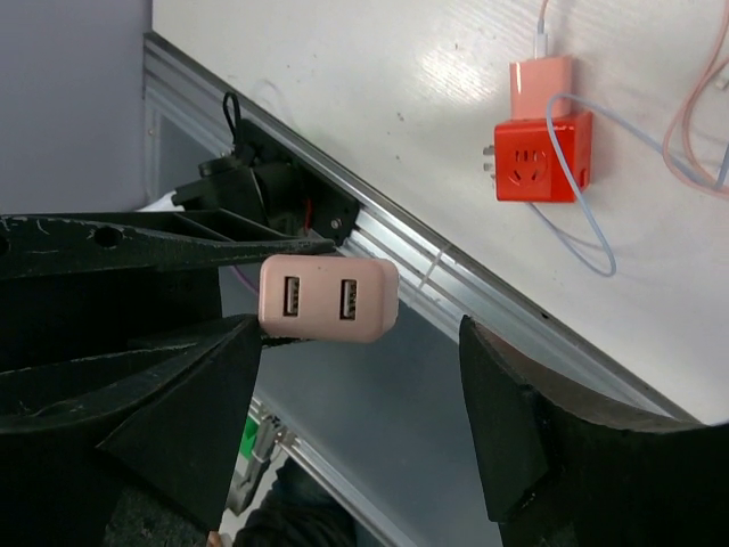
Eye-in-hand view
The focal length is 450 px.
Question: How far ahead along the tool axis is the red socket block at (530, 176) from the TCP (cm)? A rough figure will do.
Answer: 19

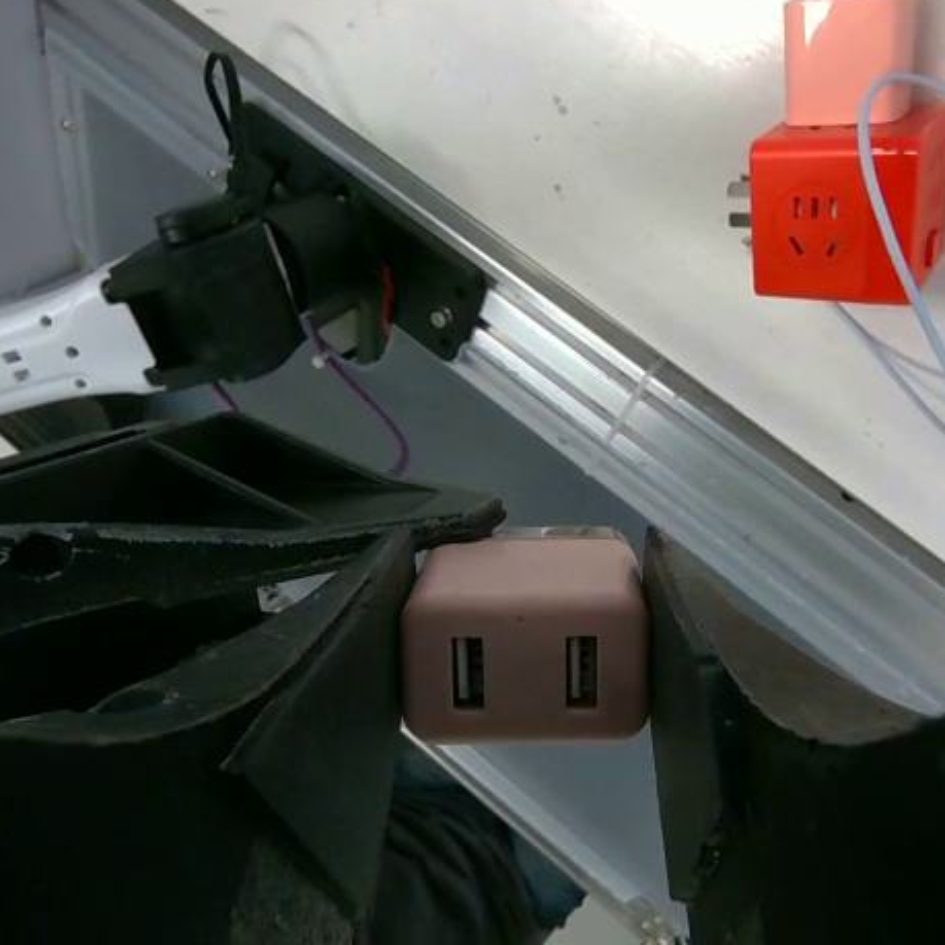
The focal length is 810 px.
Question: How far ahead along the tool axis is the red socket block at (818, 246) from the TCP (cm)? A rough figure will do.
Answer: 16

